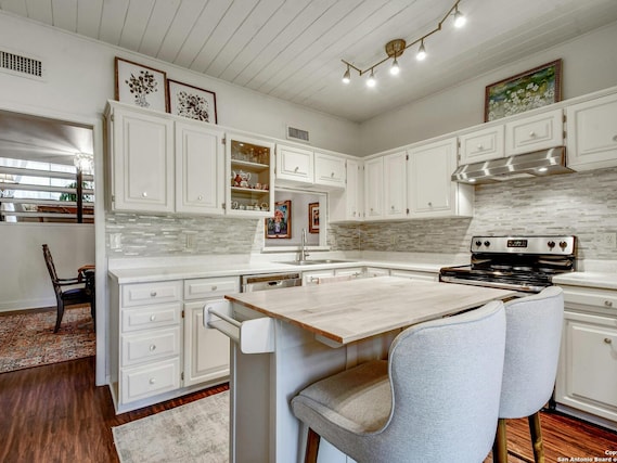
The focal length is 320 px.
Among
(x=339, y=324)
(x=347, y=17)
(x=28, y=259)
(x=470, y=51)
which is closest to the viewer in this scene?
(x=339, y=324)

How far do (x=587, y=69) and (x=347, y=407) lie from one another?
3.09 m

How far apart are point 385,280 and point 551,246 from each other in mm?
1587

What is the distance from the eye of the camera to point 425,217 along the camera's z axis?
3.25 m

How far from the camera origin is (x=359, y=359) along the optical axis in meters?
1.45

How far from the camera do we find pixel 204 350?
2386 millimetres

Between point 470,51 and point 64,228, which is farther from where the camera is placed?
point 64,228

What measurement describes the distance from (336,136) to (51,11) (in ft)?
9.59

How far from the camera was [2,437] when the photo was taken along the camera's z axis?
1.84m

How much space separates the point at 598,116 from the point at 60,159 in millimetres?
6742

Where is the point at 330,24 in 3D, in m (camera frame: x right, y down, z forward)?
(0.16, -1.51, 2.34)

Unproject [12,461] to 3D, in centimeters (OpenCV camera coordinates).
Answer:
(-154, 119, 164)

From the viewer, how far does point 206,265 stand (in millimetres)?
2979

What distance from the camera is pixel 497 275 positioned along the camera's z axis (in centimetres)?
243

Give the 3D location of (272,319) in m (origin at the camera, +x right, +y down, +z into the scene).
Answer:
(-0.13, 0.31, 1.14)

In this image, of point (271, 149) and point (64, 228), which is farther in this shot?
point (64, 228)

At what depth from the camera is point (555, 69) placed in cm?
264

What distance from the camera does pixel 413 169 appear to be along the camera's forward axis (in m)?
3.33

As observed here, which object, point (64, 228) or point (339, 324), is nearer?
point (339, 324)

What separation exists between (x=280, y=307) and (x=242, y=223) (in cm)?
217

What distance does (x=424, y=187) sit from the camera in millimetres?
3242

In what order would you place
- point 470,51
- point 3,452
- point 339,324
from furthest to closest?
point 470,51
point 3,452
point 339,324

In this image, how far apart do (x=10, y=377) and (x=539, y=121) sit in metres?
4.69
